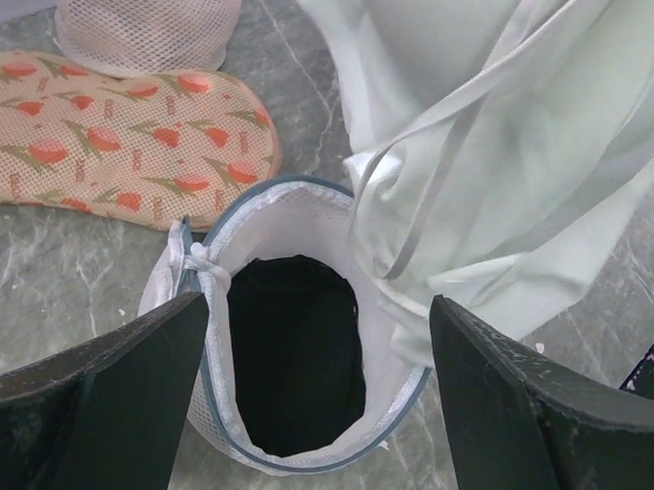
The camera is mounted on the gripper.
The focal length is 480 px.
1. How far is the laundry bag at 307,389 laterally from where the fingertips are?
1.6 cm left.
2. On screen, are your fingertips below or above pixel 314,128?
Below.
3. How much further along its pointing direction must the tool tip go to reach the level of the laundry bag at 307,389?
6.3 cm.
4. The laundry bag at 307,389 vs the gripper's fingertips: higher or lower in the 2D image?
Lower.
